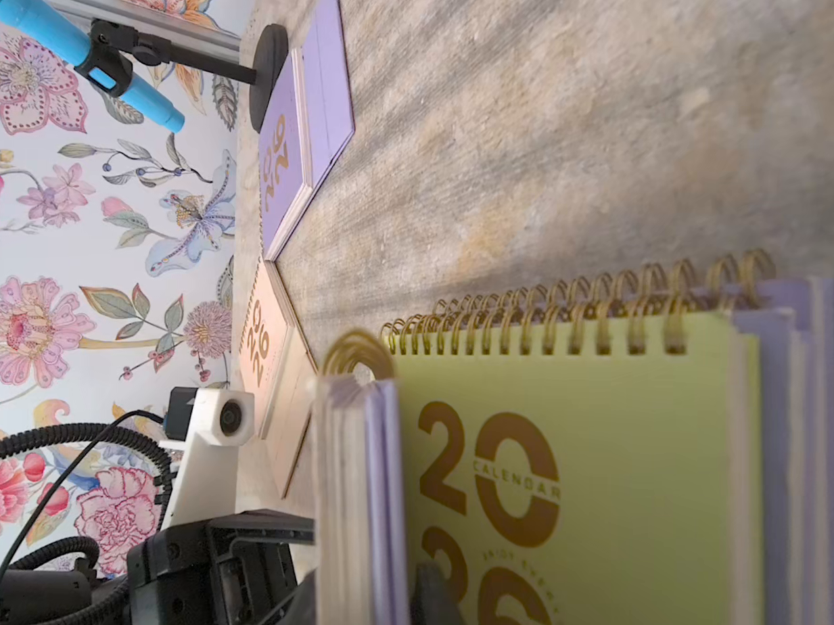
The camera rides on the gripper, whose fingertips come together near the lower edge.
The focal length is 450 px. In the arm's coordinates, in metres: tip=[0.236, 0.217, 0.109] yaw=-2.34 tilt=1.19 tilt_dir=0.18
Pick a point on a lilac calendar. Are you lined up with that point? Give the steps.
Lilac calendar: at (307, 130)
Where the gripper would land if lowered straight down: (557, 562)
Error right in the picture: about -0.284 m
Error up in the picture: about 0.266 m
Picture right, in the arm's axes = (cos(yaw), sin(yaw)) = (cos(-2.34), sin(-2.34)) = (-0.696, -0.718)
Picture up, in the arm's axes = (-sin(yaw), cos(yaw)) = (0.718, -0.696)
Move = error right * picture right + error up * picture up = -0.284 * (-0.696, -0.718) + 0.266 * (0.718, -0.696) = (0.389, 0.019) m
Goal = tip + move = (0.236, 0.217) + (0.389, 0.019) = (0.625, 0.236) m
Distance to move = sqrt(0.389^2 + 0.019^2) = 0.389 m
Lined up (within 0.02 m)? 0.389 >= 0.02, so no
